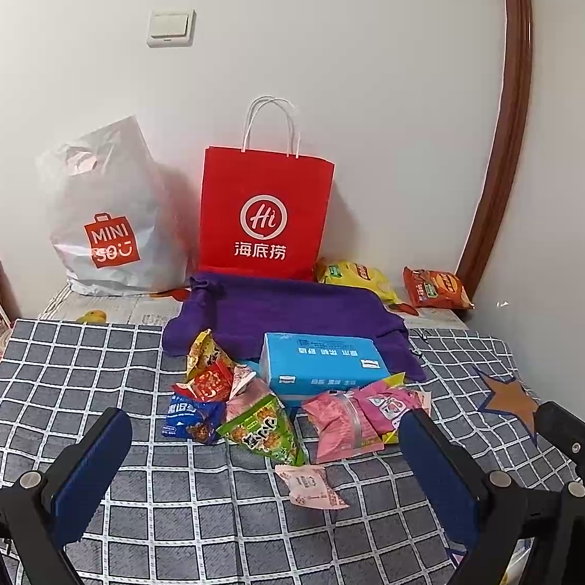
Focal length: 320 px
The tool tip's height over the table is 0.197 m.
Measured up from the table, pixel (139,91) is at 0.373 m.
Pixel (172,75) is 0.407 m above the table.
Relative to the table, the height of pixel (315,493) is 0.028 m.
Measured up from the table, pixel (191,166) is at 0.214 m.
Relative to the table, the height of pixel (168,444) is 0.000 m.
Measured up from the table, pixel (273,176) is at 0.221 m.
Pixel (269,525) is 0.000 m above the table.
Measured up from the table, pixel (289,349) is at 0.054 m.
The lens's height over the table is 0.297 m.
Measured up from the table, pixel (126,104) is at 0.347 m.
